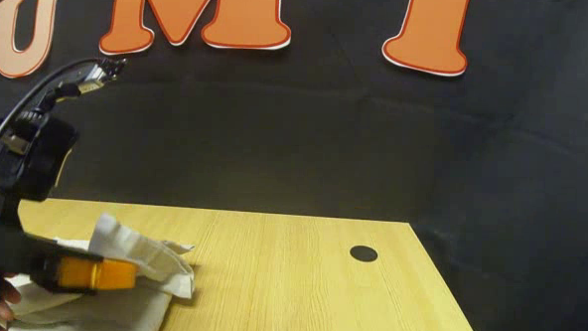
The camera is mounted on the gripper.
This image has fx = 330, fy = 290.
The picture puts the surface at (185, 53) at a depth of 52 cm.
Relative to the camera, the surface at (472, 137) sits at a depth of 56 cm.
Measured from the camera, the surface at (318, 144) is 61 cm away.
The distance separating the surface at (318, 144) and the surface at (195, 265) is roughly 34 cm.
Looking through the camera, the surface at (389, 258) is about 57 cm away.
The camera's distance to the surface at (134, 104) comes out to 58 cm.
The camera depth at the surface at (224, 72) is 54 cm.
